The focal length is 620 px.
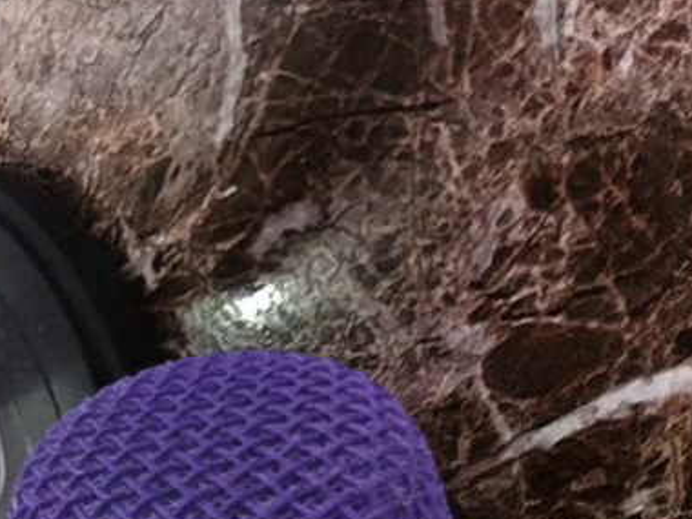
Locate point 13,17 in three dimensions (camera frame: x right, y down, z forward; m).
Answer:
(-0.073, -0.053, 0.116)

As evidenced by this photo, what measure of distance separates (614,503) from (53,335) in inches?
4.01

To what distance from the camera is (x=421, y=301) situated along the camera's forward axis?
9.7cm

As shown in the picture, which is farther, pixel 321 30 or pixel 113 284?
pixel 113 284

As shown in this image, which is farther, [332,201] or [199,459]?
[332,201]

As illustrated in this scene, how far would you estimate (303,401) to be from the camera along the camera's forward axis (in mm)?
74

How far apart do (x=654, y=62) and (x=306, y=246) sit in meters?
0.061

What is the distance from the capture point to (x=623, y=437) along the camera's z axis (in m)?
0.089

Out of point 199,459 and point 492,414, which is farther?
point 492,414

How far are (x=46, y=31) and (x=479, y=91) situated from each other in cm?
8.9

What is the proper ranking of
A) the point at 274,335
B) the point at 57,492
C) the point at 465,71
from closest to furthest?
the point at 57,492 → the point at 465,71 → the point at 274,335

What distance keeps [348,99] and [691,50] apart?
0.052 meters

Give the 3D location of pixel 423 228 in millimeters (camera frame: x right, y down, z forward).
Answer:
(12, -5, 94)

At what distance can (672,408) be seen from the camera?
3.36 inches

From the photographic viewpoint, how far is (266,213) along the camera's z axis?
4.07 inches

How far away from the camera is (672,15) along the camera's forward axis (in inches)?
2.93

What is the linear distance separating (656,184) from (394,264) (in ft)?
0.136

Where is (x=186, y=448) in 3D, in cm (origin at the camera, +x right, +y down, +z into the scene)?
(-1.7, 2.2, 6.7)

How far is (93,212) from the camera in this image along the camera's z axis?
0.117 metres

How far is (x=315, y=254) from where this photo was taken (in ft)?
0.333

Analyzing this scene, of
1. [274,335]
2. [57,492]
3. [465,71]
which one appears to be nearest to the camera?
[57,492]

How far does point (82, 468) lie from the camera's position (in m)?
0.065

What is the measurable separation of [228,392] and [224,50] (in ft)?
0.190
